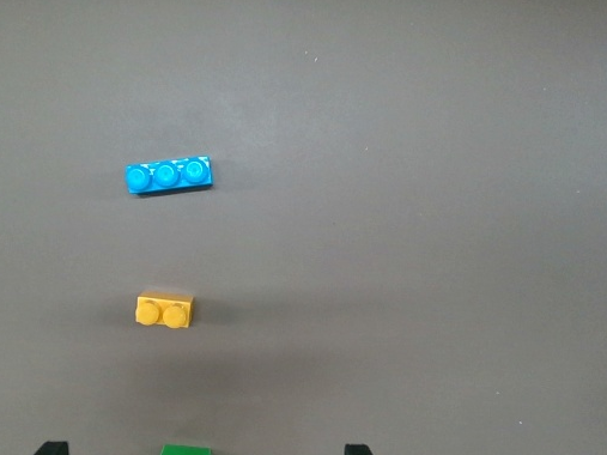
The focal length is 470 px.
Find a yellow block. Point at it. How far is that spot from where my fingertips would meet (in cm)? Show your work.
Where the fingertips would meet: at (209, 453), depth ≈ 16.4 cm
Yellow block: at (169, 309), depth ≈ 53.5 cm
Forward = object depth - fingertip depth = 53.5 - 16.4 = 37.1 cm
Right of the fingertips ≈ -6.9 cm
Down from the fingertips ≈ -2.6 cm
Distance = √(forward² + right² + down²) = √(37.1² + (-6.9)² + (-2.6)²) = 37.8 cm
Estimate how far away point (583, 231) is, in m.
0.571
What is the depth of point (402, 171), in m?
0.559
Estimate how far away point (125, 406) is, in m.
0.601
